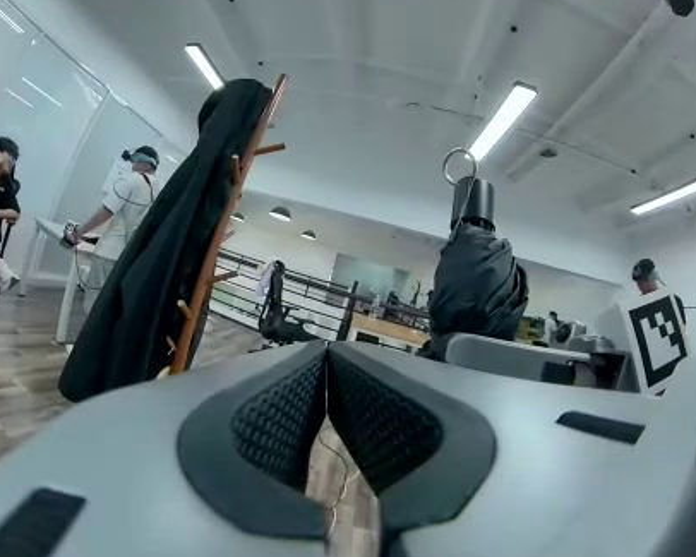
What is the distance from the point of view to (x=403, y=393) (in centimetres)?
7.9

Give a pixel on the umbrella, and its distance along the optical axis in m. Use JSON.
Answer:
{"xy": [475, 273], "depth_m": 0.183}

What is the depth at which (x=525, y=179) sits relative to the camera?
386.2cm

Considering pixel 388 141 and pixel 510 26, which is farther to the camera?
pixel 388 141

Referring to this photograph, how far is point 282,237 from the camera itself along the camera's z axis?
5249mm

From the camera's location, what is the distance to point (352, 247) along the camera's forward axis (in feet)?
17.118

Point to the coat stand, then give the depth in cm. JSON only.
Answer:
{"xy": [222, 230], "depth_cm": 64.9}

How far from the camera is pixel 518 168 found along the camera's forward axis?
3.569m

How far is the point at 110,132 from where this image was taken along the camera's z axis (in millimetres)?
2139

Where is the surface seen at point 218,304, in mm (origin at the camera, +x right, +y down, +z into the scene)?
(-2170, 498, 4142)

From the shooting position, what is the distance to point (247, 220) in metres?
5.156

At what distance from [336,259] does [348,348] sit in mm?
5193

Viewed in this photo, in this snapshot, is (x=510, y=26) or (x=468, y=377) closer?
(x=468, y=377)

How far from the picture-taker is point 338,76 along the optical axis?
9.530ft

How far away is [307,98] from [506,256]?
4310 millimetres

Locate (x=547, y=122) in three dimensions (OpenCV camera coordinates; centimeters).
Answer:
(272.6, -190.7, 258.7)

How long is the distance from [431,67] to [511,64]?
94.7 centimetres

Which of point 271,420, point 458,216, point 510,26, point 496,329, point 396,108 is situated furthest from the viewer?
point 396,108

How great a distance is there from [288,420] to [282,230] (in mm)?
5394
